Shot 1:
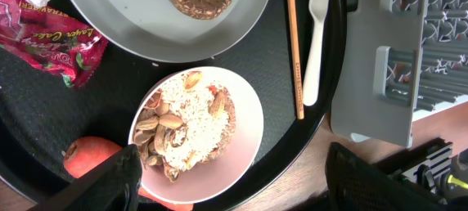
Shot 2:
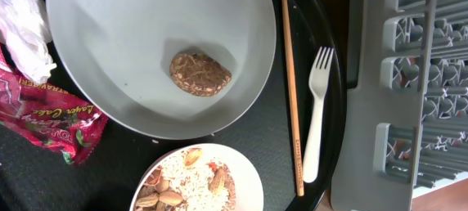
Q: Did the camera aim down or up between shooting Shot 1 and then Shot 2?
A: up
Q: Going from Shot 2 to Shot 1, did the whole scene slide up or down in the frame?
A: up
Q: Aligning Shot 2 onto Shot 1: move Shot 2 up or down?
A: up
